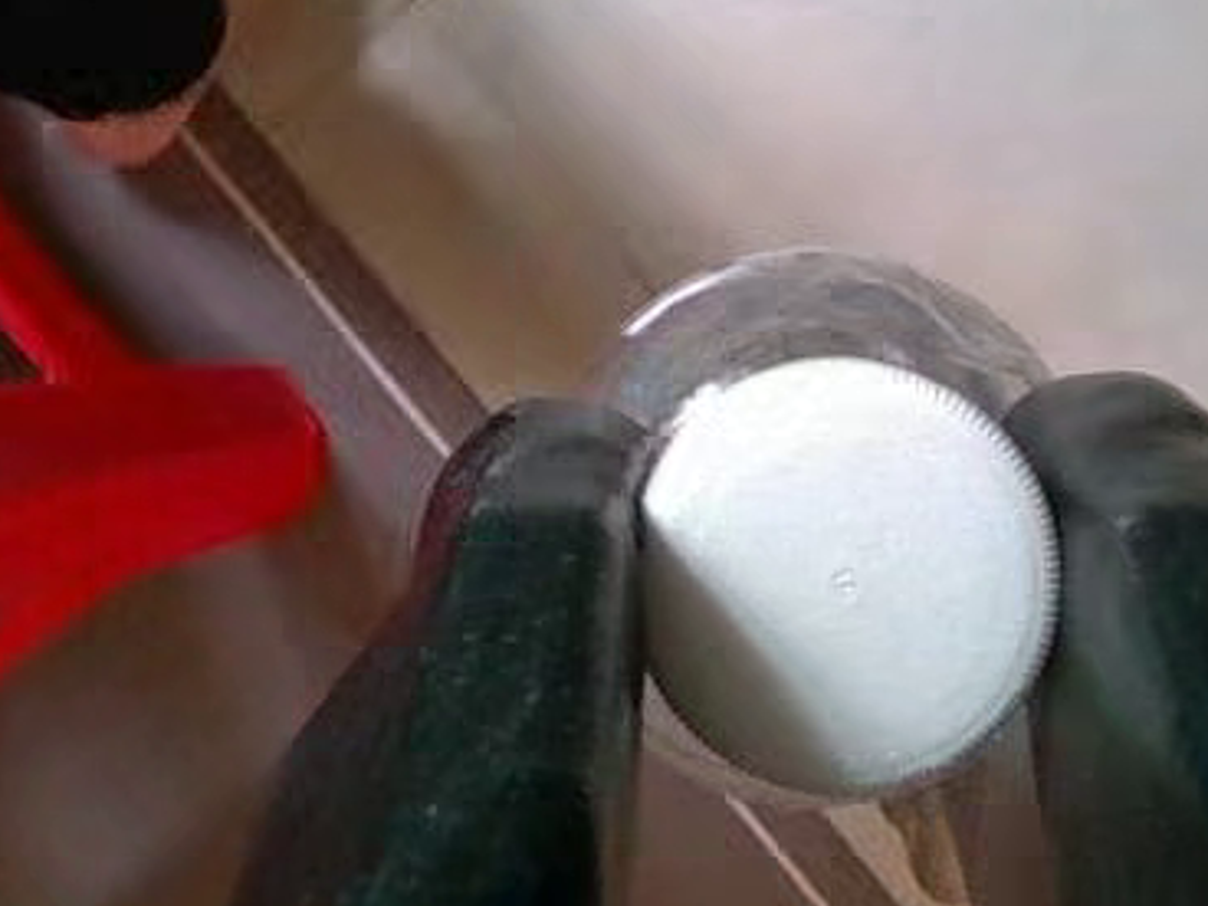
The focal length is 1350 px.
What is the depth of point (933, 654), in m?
0.08
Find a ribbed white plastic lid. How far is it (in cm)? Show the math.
Position in the image: (851, 562)
Edges: (850, 359), (850, 796)
Span in the image = 796 - 359 = 437 px
Real span ≈ 2.7 cm
Depth = focal length · real span / span in the image = 1350 · 2.7 / 437 = 8.3 cm
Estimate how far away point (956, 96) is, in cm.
61.2
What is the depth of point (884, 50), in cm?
61.2
